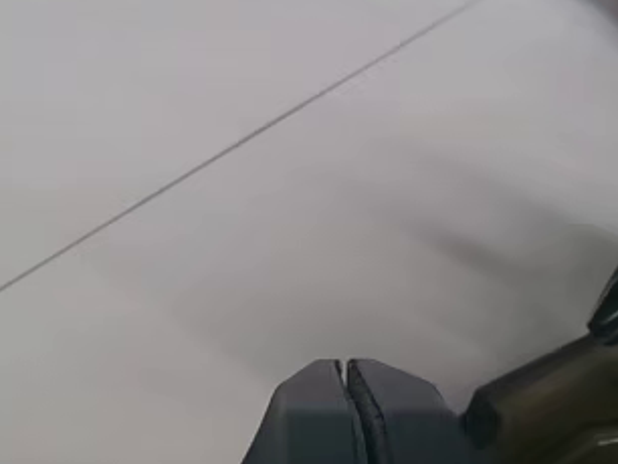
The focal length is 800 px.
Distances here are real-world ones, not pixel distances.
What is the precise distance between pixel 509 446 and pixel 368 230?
0.346ft

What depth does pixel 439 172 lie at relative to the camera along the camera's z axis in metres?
0.342

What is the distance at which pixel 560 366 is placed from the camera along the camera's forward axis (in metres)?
0.246

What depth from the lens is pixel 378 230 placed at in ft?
0.993

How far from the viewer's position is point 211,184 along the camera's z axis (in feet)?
1.032

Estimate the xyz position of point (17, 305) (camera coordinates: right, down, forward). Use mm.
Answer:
(-92, 23, 247)

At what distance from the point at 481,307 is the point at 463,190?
7.5 cm

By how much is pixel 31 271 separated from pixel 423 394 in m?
0.211

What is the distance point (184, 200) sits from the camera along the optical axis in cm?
30.4

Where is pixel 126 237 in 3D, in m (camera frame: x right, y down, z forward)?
(-0.065, 0.002, 0.281)

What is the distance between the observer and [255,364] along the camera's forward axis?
0.238 m

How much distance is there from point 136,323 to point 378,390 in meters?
0.178

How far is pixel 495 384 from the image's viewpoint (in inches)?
9.42

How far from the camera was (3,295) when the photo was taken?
24.9cm

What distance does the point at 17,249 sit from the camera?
0.269 metres

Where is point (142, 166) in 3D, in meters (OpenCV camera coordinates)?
(-0.066, -0.025, 0.318)

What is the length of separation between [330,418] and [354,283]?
20.3 cm
